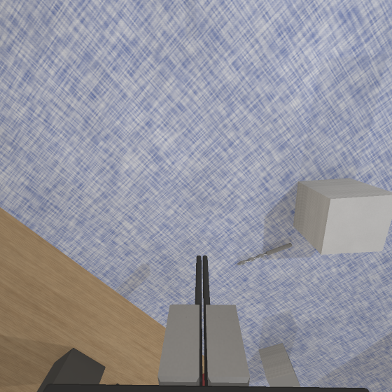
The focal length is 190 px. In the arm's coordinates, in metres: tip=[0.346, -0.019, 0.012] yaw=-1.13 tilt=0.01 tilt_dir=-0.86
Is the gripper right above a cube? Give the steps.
Cube: at (343, 215)
Going straight down, the gripper lands at: (200, 215)
Error right in the image ~ 0.109 m
Error up in the image ~ 0.019 m
Image right, in the arm's axes = (cos(yaw), sin(yaw)) = (cos(-1.13), sin(-1.13)) = (0.427, -0.904)
Image up, in the arm's axes = (-sin(yaw), cos(yaw)) = (0.904, 0.427)
Move = error right * image right + error up * image up = 0.109 * (0.427, -0.904) + 0.019 * (0.904, 0.427) = (0.064, -0.090) m
New position = tip + move = (0.346, -0.019) + (0.064, -0.090) = (0.410, -0.109) m
Distance to move = sqrt(0.064**2 + (-0.090)**2) = 0.110 m
Lined up (within 0.02 m)? 0.110 >= 0.02, so no
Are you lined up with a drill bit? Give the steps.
Drill bit: at (266, 252)
Going straight down, the gripper lands at: (200, 215)
Error right in the image ~ 0.073 m
Error up in the image ~ -0.047 m
Image right, in the arm's axes = (cos(yaw), sin(yaw)) = (cos(-1.13), sin(-1.13)) = (0.427, -0.904)
Image up, in the arm's axes = (-sin(yaw), cos(yaw)) = (0.904, 0.427)
Move = error right * image right + error up * image up = 0.073 * (0.427, -0.904) + (-0.047) * (0.904, 0.427) = (-0.011, -0.086) m
New position = tip + move = (0.346, -0.019) + (-0.011, -0.086) = (0.335, -0.105) m
Distance to move = sqrt((-0.011)**2 + (-0.086)**2) = 0.087 m
Lined up (within 0.02 m)? 0.087 >= 0.02, so no
